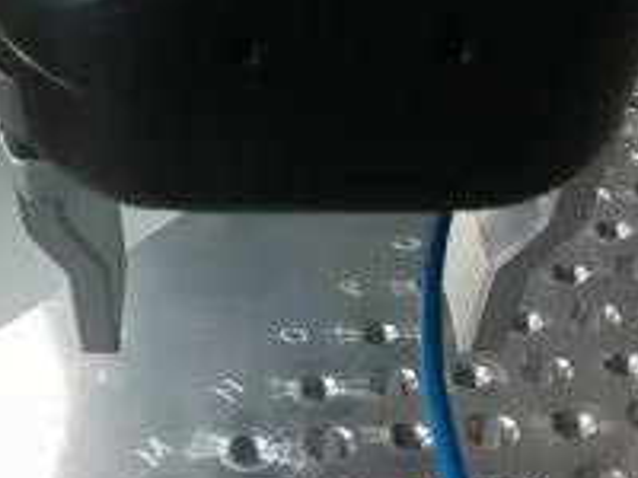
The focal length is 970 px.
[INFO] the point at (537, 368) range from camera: 19 centimeters.
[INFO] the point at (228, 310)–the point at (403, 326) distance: 4 centimeters.
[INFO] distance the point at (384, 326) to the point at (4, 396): 8 centimeters.
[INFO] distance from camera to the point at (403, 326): 20 centimeters.
